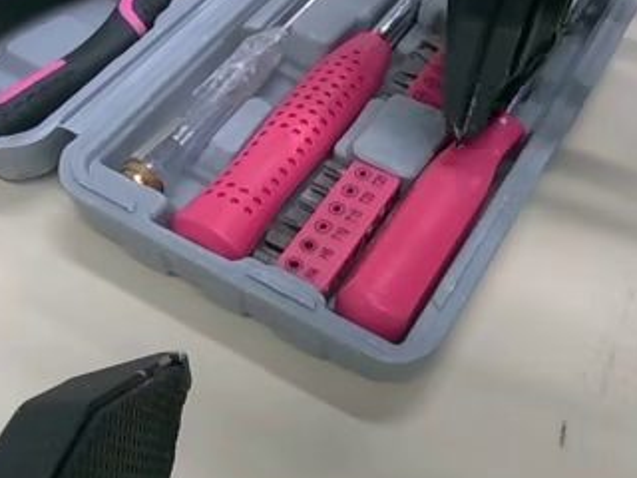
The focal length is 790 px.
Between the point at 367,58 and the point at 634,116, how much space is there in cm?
9.6

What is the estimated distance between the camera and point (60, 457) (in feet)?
0.225

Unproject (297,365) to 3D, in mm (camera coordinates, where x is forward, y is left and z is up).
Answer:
(204, 5, -33)

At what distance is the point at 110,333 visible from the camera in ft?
0.684

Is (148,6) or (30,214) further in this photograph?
(148,6)

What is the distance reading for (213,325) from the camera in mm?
211

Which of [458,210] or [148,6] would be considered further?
[148,6]

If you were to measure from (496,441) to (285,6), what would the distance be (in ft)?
0.544

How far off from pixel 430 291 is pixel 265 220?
5.0 cm

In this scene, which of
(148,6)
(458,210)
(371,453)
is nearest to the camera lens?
(371,453)

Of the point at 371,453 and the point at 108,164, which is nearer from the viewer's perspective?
the point at 371,453

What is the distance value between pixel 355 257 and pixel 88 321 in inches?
2.86

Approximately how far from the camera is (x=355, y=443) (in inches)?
7.55

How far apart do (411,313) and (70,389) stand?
0.125m

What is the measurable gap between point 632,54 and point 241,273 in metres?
0.179

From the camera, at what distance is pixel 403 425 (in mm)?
195

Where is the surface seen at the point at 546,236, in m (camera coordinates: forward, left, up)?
(0.235, -0.070, 0.001)

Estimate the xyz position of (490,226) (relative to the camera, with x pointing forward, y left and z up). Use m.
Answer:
(0.218, -0.049, 0.004)

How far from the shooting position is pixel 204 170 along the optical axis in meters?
0.232

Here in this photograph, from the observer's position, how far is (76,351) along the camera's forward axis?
0.205 meters

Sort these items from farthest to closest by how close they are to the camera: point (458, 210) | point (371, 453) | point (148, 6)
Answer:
point (148, 6) → point (458, 210) → point (371, 453)

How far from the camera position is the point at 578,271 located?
0.747 feet

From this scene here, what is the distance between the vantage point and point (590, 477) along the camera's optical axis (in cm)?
18.9
